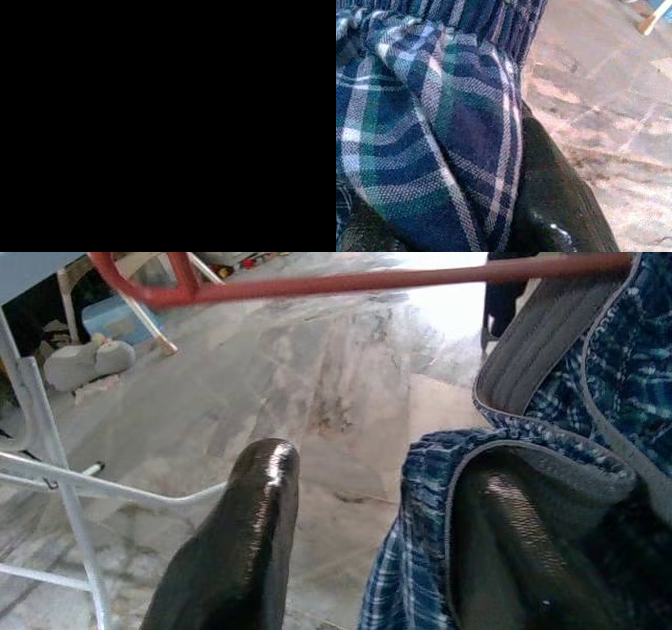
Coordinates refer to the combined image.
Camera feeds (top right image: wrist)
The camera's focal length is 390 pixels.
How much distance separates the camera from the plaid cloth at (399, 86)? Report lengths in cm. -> 6.1 centimeters
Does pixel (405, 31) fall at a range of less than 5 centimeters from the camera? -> No
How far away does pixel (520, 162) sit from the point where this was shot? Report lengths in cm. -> 6.7 centimeters
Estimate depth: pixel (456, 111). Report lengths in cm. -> 6.0 centimeters
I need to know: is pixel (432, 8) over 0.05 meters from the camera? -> Yes
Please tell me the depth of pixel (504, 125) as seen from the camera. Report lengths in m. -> 0.064 meters
